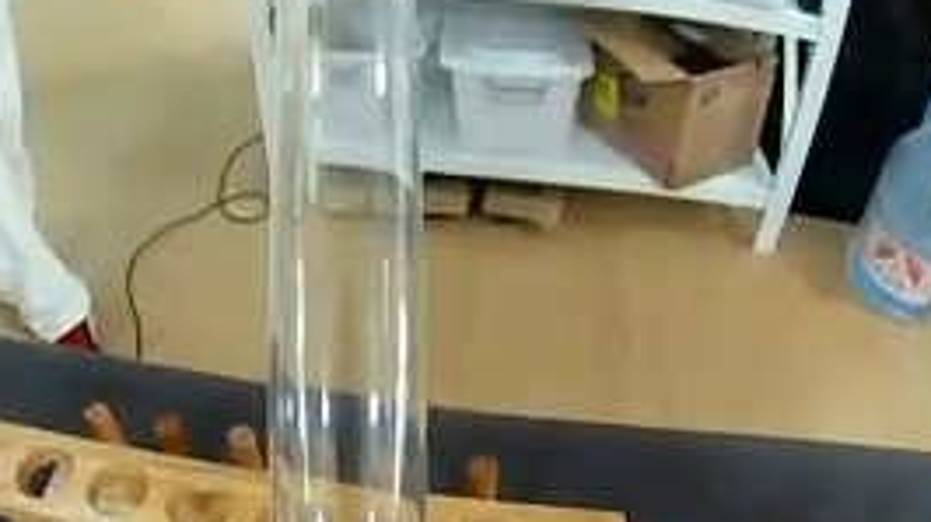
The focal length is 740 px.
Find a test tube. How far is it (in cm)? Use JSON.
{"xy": [341, 159], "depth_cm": 12.2}
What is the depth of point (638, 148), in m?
1.453
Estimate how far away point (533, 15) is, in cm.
149.0
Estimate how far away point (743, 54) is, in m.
1.329
